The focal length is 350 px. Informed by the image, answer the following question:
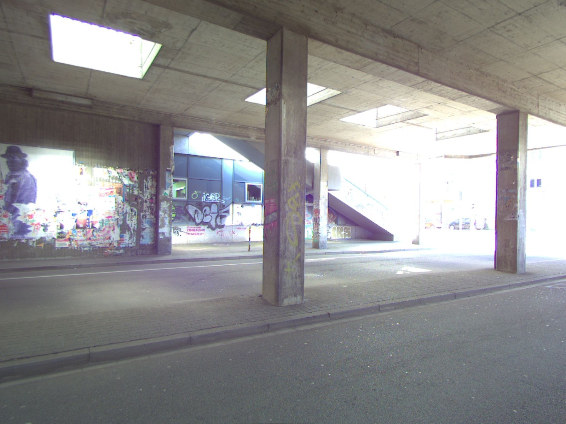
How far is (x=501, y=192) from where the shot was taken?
363 inches

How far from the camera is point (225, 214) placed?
57.3ft

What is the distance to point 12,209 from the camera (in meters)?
10.1

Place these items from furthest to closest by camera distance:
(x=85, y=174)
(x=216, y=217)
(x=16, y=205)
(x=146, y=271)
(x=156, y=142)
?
(x=216, y=217), (x=156, y=142), (x=85, y=174), (x=16, y=205), (x=146, y=271)

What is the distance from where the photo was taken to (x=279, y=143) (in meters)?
5.23

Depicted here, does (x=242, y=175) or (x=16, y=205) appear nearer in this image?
(x=16, y=205)

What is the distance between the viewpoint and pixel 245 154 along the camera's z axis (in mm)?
16147

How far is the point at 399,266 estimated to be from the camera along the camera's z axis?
33.0 ft

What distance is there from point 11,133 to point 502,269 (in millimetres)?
14116

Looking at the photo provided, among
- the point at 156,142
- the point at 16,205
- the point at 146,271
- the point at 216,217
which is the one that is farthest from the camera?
the point at 216,217

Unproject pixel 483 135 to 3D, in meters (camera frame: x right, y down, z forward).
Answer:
(8.59, -3.15, 15.05)

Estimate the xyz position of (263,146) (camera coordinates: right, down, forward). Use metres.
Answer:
(-0.32, -1.00, 5.55)

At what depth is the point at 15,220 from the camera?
33.4 feet

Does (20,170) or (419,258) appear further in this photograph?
(419,258)

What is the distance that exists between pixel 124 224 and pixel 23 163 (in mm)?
3306

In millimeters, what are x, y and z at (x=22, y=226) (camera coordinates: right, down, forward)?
(-7763, 412, 10260)

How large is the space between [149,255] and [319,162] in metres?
8.45

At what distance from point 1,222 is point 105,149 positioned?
3536 mm

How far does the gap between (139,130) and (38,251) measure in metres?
4.82

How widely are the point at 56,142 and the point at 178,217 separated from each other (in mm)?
6291

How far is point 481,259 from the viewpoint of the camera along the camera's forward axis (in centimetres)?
1187

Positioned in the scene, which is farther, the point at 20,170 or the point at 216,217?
the point at 216,217

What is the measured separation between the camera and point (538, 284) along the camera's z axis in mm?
7651
